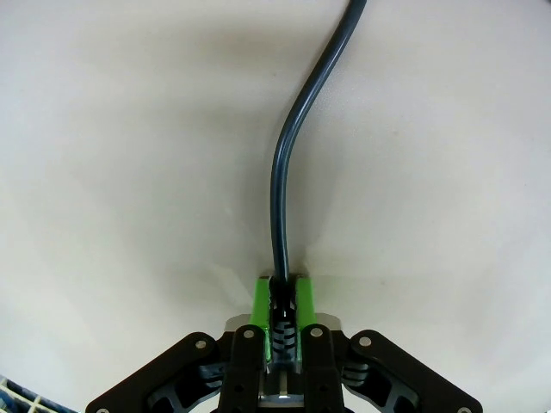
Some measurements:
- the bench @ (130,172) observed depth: 135 mm
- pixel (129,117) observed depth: 124 mm
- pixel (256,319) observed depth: 112 mm
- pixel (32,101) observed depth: 119 mm
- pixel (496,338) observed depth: 177 mm
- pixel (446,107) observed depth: 119 mm
